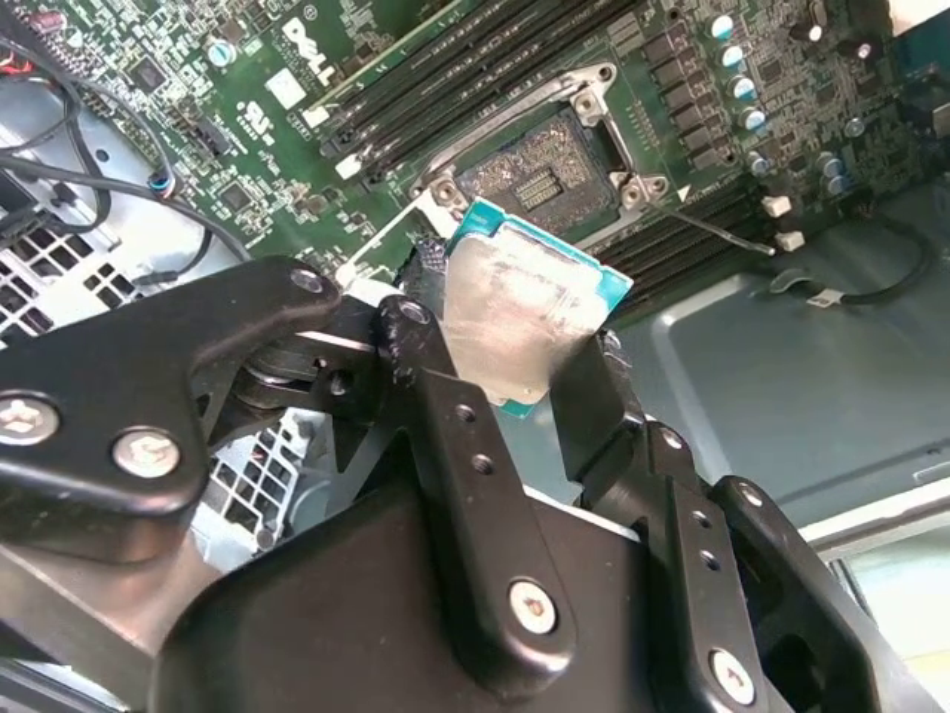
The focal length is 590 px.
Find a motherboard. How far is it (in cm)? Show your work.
Location: (595, 118)
Edges: (174, 155), (916, 155)
Size in pixels = 916 - 174 = 742 px
True size ≈ 33.0 cm
Depth = focal length × true size / size in pixels = 590 × 33.0 / 742 = 26.2 cm
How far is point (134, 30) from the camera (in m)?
0.234
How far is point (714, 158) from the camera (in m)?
0.255
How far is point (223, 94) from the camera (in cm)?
24.8
